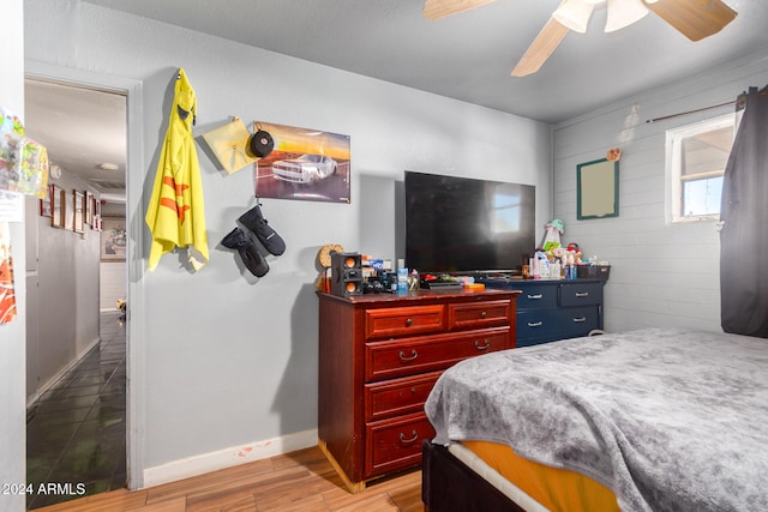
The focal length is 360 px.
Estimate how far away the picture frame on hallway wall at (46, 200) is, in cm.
368.9
